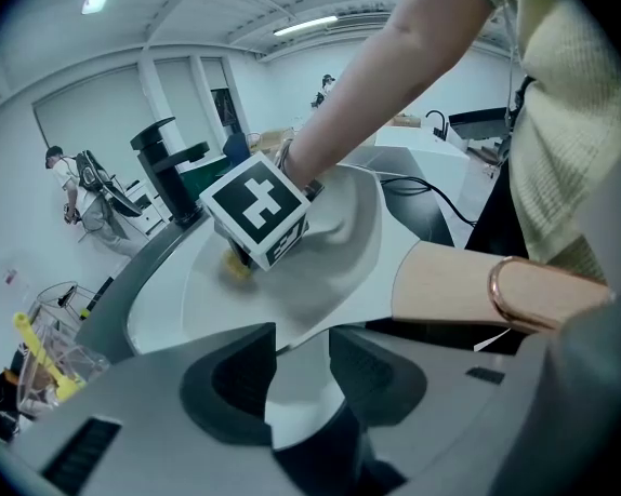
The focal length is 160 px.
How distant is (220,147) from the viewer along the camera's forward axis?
266.2 cm

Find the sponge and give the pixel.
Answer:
(235, 269)

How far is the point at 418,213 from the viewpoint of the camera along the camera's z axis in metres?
0.20

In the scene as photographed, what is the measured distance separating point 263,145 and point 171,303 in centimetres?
286.2

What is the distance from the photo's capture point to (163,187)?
0.694 ft

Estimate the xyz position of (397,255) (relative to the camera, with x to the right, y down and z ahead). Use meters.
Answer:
(0.057, 0.005, 0.101)

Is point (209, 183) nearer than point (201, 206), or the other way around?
point (201, 206)

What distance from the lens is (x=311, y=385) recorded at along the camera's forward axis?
0.354 ft

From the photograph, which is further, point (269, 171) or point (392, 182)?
point (392, 182)

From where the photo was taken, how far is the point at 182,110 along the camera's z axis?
1749 millimetres

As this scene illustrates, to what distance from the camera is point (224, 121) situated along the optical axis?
265.1cm

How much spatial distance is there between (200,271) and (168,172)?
0.598ft

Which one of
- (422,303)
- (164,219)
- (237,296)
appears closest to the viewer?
(422,303)

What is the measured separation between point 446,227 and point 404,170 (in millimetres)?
181

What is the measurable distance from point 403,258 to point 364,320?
0.151 feet

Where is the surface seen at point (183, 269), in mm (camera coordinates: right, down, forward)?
(-203, 36, 218)

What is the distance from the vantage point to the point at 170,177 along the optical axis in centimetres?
21.2

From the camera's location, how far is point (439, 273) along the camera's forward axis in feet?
0.27
